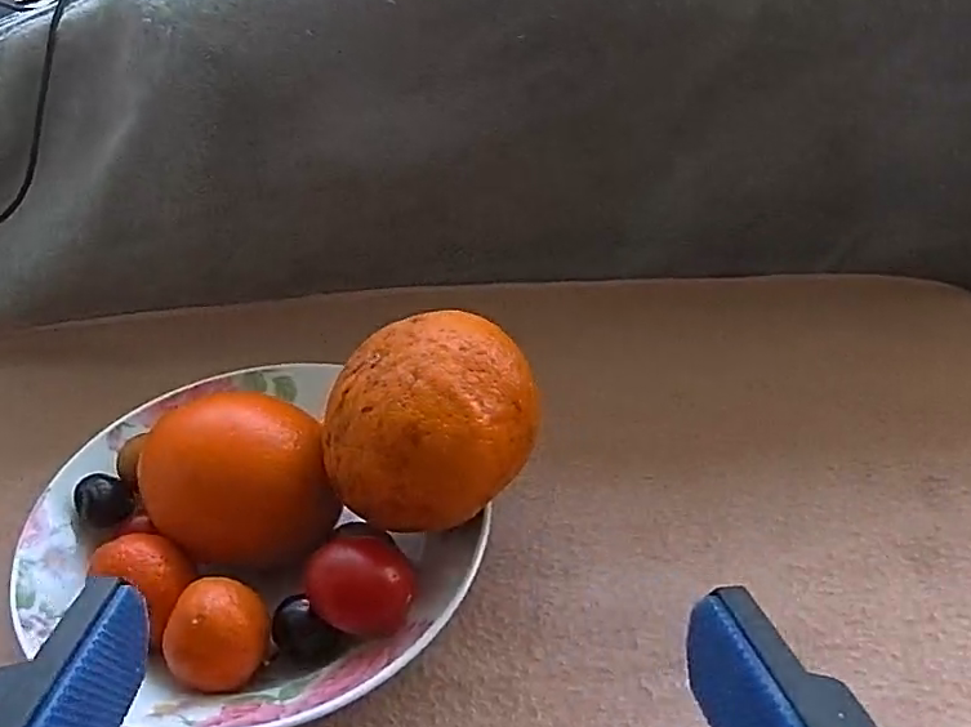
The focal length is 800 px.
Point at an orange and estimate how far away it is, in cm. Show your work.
Location: (437, 400)
Opposite edges: (345, 504), (510, 339)
Apparent span = sqrt((510 - 345)^2 + (504 - 339)^2) = 233 px
Actual span: about 7.0 cm
Depth = focal length * actual span / apparent span = 800 * 7.0 / 233 = 24.0 cm
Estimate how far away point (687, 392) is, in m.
0.32
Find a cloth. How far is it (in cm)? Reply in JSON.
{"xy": [587, 92], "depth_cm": 32.1}
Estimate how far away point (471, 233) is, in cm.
37.5
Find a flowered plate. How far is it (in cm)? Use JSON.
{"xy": [50, 563], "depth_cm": 27.5}
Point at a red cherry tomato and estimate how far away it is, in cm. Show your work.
Location: (357, 587)
Opposite edges: (304, 585), (415, 585)
Apparent span = 415 - 304 = 111 px
Actual span: about 3.3 cm
Depth = focal length * actual span / apparent span = 800 * 3.3 / 111 = 23.8 cm
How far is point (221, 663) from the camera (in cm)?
22.3
